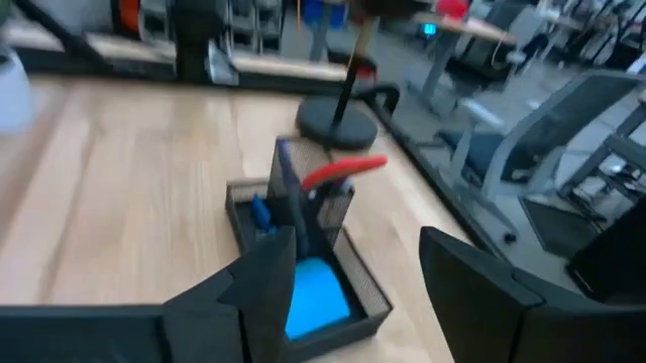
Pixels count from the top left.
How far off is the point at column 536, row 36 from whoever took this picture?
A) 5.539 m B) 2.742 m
B) 2.742 m
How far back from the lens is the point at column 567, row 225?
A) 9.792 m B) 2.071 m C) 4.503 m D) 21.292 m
B) 2.071 m
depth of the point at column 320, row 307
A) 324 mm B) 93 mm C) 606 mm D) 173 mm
A) 324 mm
